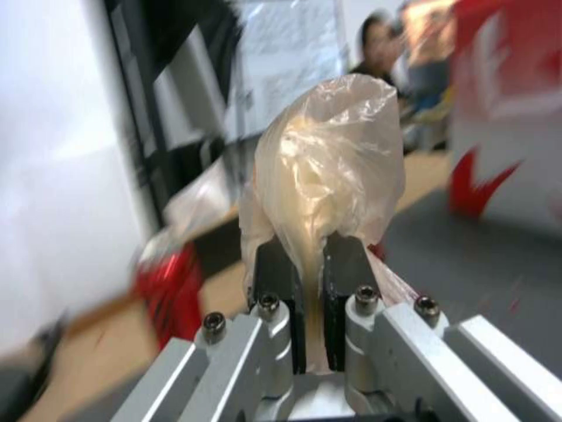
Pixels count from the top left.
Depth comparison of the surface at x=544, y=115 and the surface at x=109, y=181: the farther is the surface at x=109, y=181.
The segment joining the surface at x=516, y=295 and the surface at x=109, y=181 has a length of 64.8 centimeters.
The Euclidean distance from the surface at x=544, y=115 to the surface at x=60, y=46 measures 76.3 centimeters.
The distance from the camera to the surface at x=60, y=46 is 48.7 centimeters.
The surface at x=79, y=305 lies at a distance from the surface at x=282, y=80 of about 237.8 centimeters.
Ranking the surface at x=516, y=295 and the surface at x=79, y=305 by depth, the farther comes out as the surface at x=79, y=305.
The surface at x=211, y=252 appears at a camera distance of 53.8 centimeters.
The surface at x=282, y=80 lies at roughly 262.3 centimeters from the camera.
